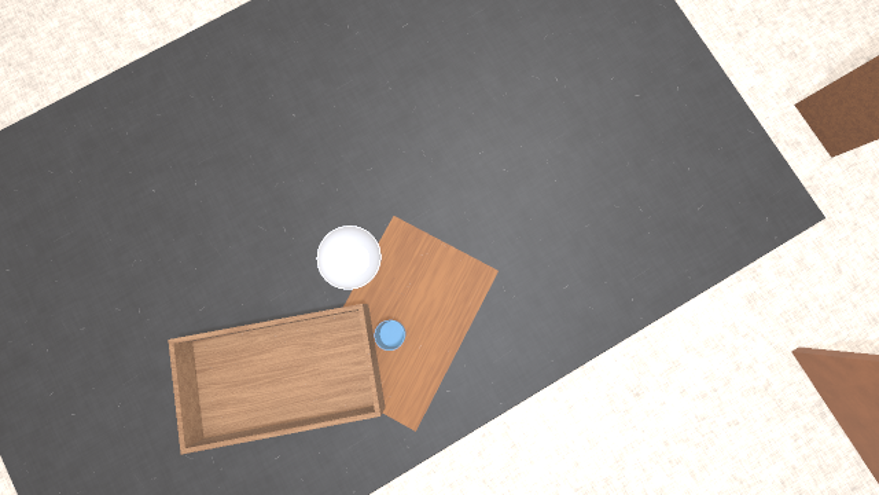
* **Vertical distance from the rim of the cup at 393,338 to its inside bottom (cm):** 6.3
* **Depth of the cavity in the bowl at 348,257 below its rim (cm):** 5.2
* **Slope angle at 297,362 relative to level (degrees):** 0
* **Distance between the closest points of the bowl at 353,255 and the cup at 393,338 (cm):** 8.0
